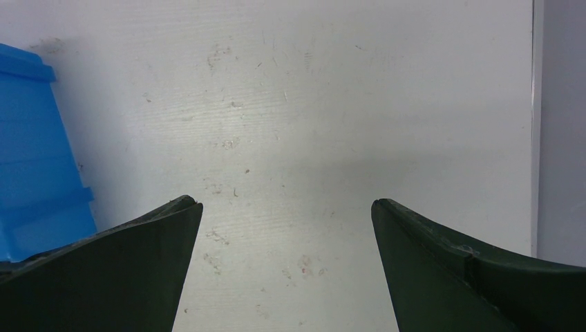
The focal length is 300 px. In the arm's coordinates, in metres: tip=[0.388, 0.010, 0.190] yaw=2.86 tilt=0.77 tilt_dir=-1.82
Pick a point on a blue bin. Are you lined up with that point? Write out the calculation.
Blue bin: pixel (45, 214)
Going straight down, the gripper lands at: (292, 164)
Gap right in the image ≈ -0.232 m
Gap up in the image ≈ -0.042 m
Image right, in the arm's axes = (cos(yaw), sin(yaw)) = (cos(2.86), sin(2.86)) = (-0.961, 0.278)
Image up, in the arm's axes = (-sin(yaw), cos(yaw)) = (-0.278, -0.961)
Move = gap right × image right + gap up × image up = -0.232 × (-0.961, 0.278) + (-0.042) × (-0.278, -0.961) = (0.235, -0.024) m
Target = tip + move = (0.388, 0.010) + (0.235, -0.024) = (0.623, -0.014) m
Distance to move = √(0.235² + (-0.024)²) = 0.236 m
Lined up (within 0.02 m)? 0.236 ≥ 0.02, so no
